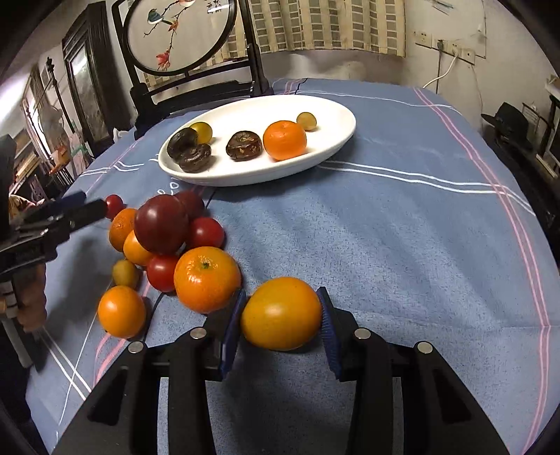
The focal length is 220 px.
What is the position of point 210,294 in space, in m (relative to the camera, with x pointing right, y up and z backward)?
(-0.039, -0.031, -0.111)

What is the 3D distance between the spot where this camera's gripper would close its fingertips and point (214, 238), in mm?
63

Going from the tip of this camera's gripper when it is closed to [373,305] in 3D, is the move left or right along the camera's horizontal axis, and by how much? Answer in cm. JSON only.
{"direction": "right", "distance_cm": 5.5}

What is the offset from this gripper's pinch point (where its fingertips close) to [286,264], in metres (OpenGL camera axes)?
(0.003, 0.018, -0.017)

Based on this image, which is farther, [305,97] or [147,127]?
[147,127]

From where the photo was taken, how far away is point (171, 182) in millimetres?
237

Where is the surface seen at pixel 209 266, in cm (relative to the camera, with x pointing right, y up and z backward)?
(-4.1, -1.6, -11.9)

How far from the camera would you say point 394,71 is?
686 mm

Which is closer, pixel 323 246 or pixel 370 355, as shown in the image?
pixel 370 355

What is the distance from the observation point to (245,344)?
0.115 metres

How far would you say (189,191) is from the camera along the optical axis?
169 mm

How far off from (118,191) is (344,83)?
1.910ft

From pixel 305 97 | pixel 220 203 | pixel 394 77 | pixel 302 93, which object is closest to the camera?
pixel 220 203

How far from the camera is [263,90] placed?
0.382m

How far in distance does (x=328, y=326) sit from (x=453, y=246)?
127mm

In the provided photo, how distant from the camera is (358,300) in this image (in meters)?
0.123

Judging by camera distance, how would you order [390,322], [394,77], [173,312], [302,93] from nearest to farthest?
[390,322], [173,312], [302,93], [394,77]

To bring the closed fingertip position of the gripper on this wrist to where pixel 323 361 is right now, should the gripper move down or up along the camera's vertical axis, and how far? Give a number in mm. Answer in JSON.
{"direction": "down", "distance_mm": 31}

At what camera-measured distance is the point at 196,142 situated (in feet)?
0.765

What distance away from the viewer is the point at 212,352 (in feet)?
0.224

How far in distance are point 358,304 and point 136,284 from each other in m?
0.168

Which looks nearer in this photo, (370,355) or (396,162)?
(370,355)

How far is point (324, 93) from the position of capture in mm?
400

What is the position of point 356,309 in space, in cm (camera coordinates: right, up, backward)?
(4.5, -4.3, -11.9)

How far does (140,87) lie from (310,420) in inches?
27.83

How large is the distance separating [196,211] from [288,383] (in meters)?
0.140

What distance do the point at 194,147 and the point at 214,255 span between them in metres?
0.167
